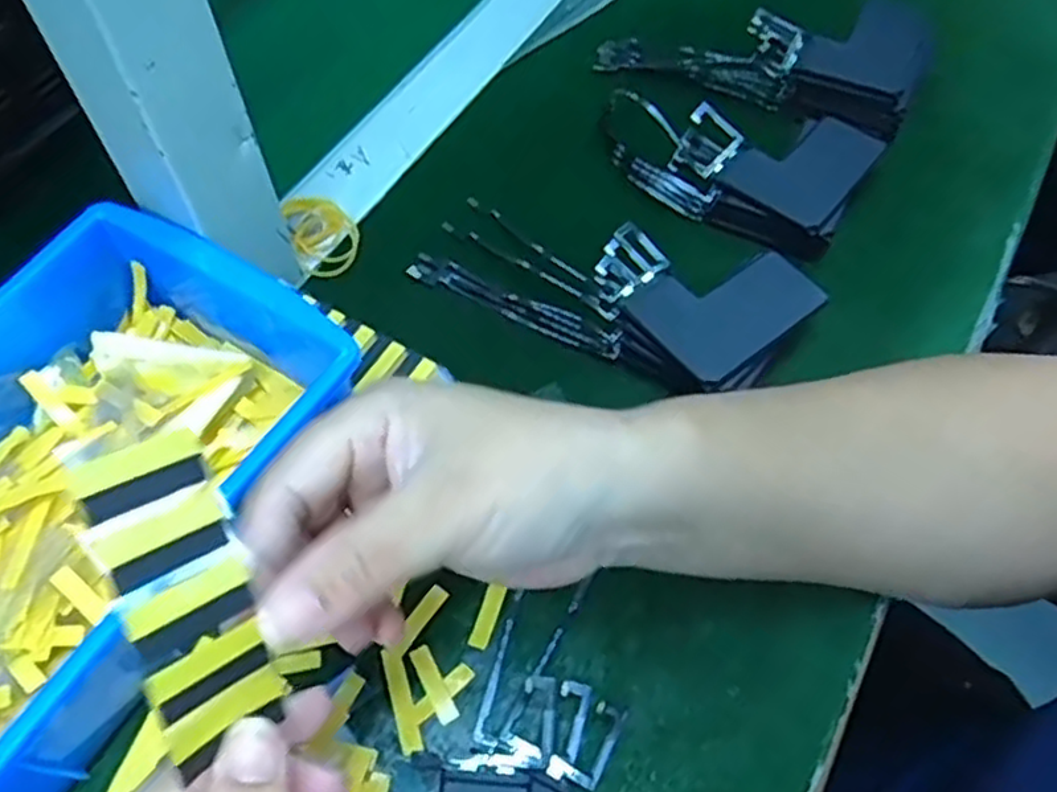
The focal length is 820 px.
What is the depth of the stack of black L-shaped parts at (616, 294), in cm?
38.5
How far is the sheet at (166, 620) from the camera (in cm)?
19.5
